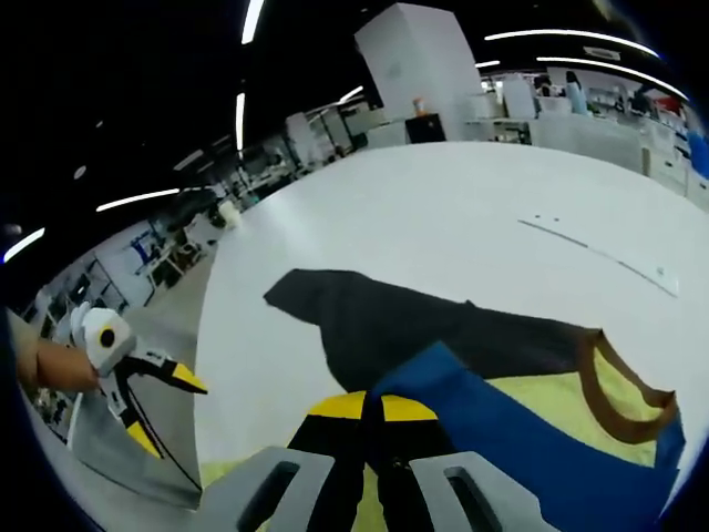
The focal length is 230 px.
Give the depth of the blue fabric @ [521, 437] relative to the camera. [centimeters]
10.8 centimeters
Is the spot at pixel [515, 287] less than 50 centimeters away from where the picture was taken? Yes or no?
yes
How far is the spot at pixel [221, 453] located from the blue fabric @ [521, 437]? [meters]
0.292 meters
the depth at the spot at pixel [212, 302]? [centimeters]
48.0 centimeters
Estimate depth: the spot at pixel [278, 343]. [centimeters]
29.0 centimeters
